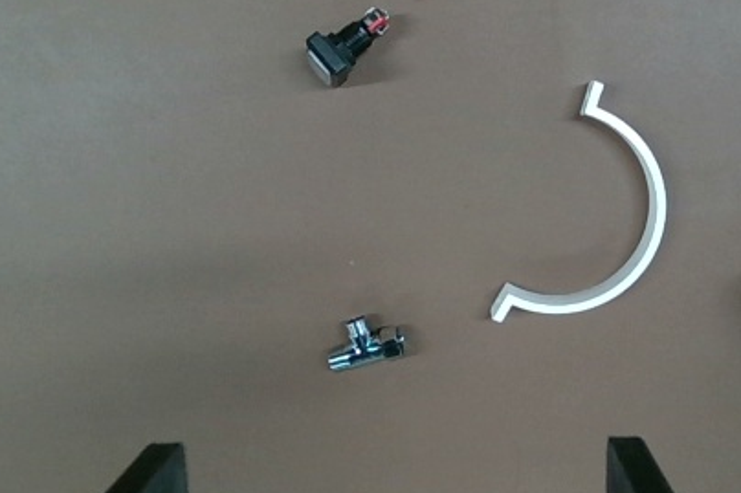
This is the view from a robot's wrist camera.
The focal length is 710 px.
The horizontal offset in the image from the tool tip to the white curved strip at [510, 297] is 2.3 inches right.
The white curved strip at [510, 297] is at a depth of 21.1 inches.
